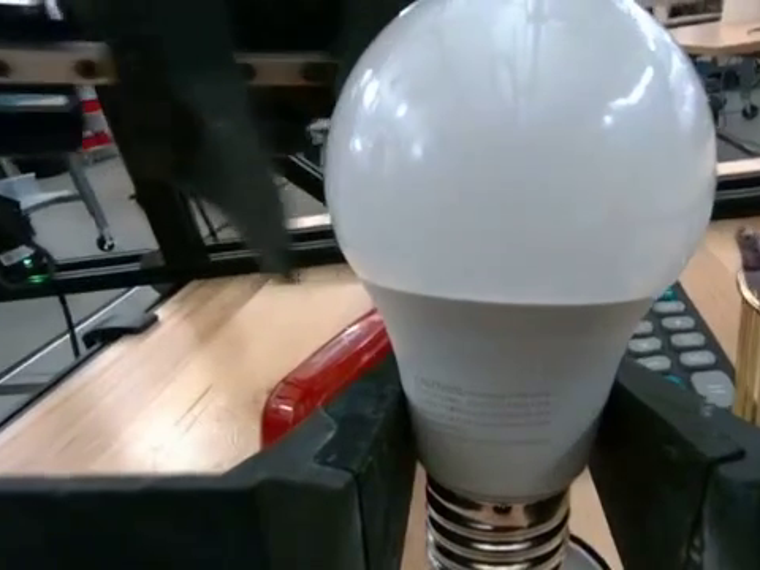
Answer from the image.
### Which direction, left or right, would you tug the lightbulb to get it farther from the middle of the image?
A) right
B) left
A) right

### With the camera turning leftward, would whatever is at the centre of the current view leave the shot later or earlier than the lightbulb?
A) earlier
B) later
B) later

